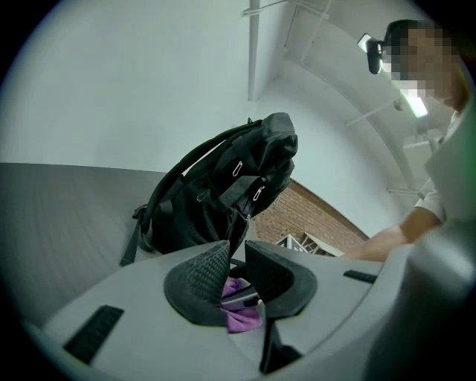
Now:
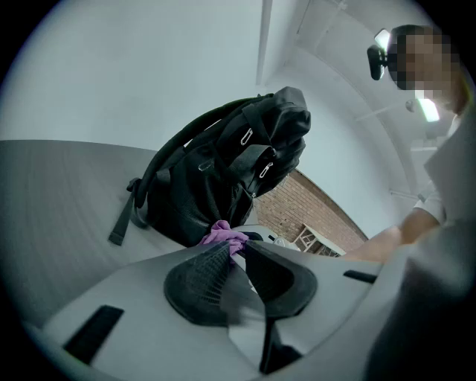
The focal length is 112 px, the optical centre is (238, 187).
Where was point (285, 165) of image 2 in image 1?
[276, 187]
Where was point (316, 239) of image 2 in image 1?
[318, 246]
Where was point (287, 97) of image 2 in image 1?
[273, 127]
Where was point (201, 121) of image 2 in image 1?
[196, 153]
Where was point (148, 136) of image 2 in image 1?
[147, 158]
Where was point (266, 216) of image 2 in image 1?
[267, 228]
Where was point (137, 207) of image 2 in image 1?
[143, 233]
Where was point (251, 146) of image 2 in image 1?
[242, 177]
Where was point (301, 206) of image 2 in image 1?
[301, 215]
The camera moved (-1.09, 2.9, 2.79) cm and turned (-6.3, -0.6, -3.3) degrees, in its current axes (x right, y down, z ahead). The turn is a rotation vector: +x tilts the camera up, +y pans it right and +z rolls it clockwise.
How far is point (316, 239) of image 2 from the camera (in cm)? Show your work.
Match in image 1: (318, 246)
Lens distortion: too large to triangulate
Depth by eye ≈ 169.3 cm
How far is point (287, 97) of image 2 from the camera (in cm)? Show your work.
Match in image 1: (273, 127)
Lens distortion: too large to triangulate
Depth by eye ≈ 17.5 cm
